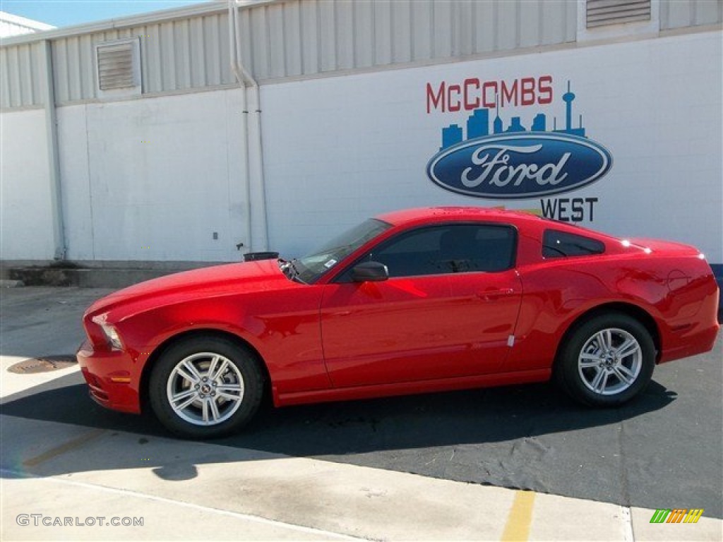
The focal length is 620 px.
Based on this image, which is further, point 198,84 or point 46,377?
point 198,84

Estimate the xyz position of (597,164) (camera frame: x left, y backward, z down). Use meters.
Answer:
(-3.34, -8.70, -1.51)

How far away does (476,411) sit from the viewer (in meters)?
4.68

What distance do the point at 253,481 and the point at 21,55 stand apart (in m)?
11.4

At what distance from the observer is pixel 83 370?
4.43 m

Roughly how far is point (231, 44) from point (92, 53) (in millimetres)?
3130

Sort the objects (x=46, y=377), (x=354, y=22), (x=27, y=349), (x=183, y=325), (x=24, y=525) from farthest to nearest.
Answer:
(x=354, y=22) → (x=27, y=349) → (x=46, y=377) → (x=183, y=325) → (x=24, y=525)

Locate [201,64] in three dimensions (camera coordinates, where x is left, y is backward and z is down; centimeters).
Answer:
(273, -1051, -353)

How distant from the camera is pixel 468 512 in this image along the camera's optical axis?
10.8ft

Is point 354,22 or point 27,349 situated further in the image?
point 354,22

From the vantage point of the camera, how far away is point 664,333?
4.65 meters

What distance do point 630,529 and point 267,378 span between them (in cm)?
243

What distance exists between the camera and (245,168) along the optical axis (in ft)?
34.1

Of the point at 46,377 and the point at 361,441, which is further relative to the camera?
the point at 46,377

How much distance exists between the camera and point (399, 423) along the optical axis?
14.7 feet

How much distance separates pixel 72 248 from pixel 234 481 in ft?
31.4

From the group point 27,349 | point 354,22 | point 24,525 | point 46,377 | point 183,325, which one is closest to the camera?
point 24,525

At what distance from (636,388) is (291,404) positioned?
257cm

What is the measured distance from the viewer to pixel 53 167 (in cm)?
1165

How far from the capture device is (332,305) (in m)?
4.23

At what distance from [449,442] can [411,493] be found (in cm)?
72

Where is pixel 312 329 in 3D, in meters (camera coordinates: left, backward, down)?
(0.34, -4.21, 0.40)

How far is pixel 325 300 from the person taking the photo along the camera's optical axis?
13.9 feet
